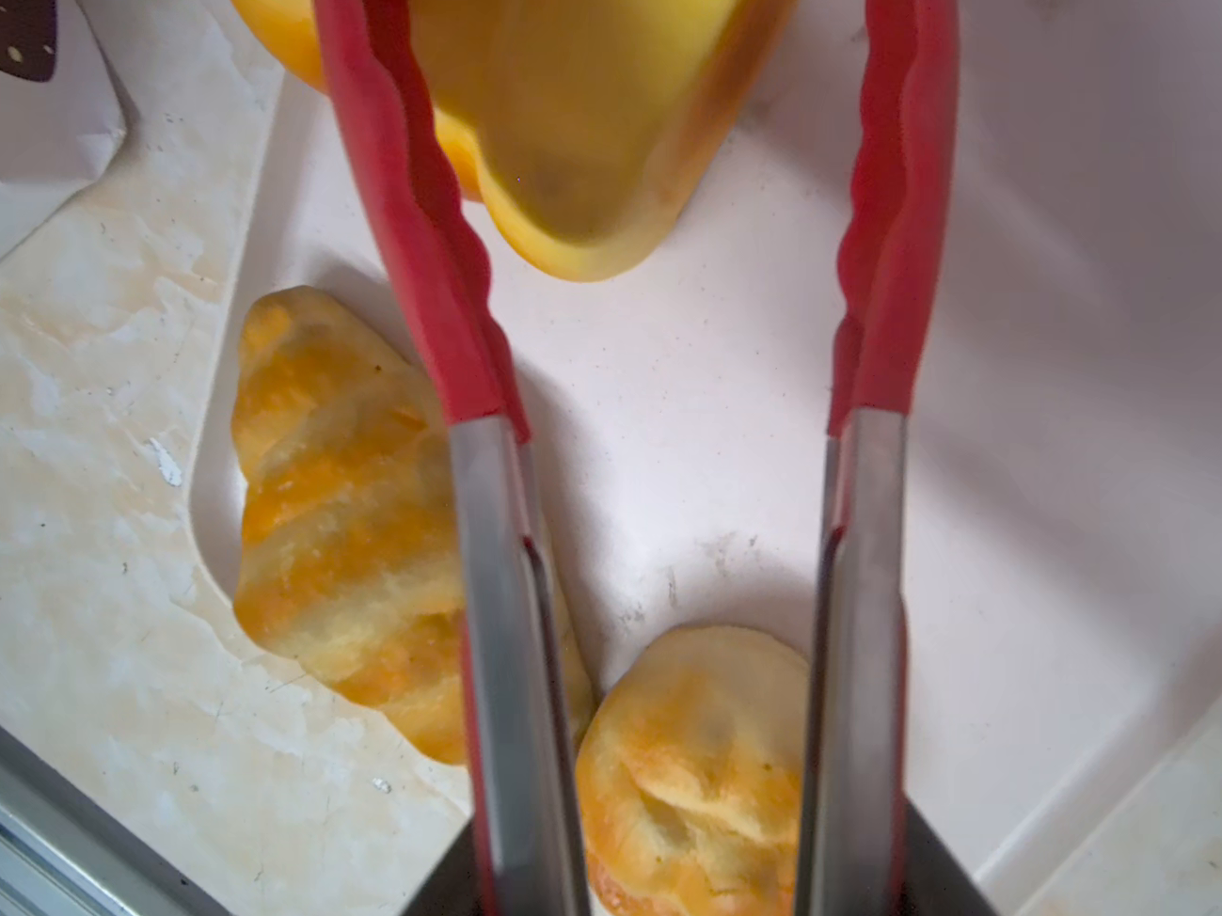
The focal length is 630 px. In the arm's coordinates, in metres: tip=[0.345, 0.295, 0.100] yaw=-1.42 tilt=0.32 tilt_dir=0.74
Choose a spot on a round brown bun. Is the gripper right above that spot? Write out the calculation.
Round brown bun: at (693, 741)
Spot straight below the gripper: (744, 585)
Offset right in the image ~ -0.007 m
Offset up in the image ~ -0.021 m
Image right, in the arm's axes = (cos(yaw), sin(yaw)) = (cos(-1.42), sin(-1.42)) = (0.150, -0.989)
Image up, in the arm's axes = (-sin(yaw), cos(yaw)) = (0.989, 0.150)
Move = offset right * image right + offset up * image up = -0.007 * (0.150, -0.989) + (-0.021) * (0.989, 0.150) = (-0.022, 0.004) m
New position = tip + move = (0.345, 0.295) + (-0.022, 0.004) = (0.323, 0.299) m
Distance to move = sqrt((-0.022)**2 + 0.004**2) = 0.022 m
Lined up (within 0.02 m)? 0.022 >= 0.02, so no
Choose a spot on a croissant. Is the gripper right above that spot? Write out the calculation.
Croissant: at (349, 596)
Spot straight below the gripper: (744, 585)
Offset right in the image ~ -0.087 m
Offset up in the image ~ 0.009 m
Image right, in the arm's axes = (cos(yaw), sin(yaw)) = (cos(-1.42), sin(-1.42)) = (0.150, -0.989)
Image up, in the arm's axes = (-sin(yaw), cos(yaw)) = (0.989, 0.150)
Move = offset right * image right + offset up * image up = -0.087 * (0.150, -0.989) + 0.009 * (0.989, 0.150) = (-0.004, 0.087) m
New position = tip + move = (0.345, 0.295) + (-0.004, 0.087) = (0.341, 0.382) m
Distance to move = sqrt((-0.004)**2 + 0.087**2) = 0.087 m
Lined up (within 0.02 m)? 0.087 >= 0.02, so no
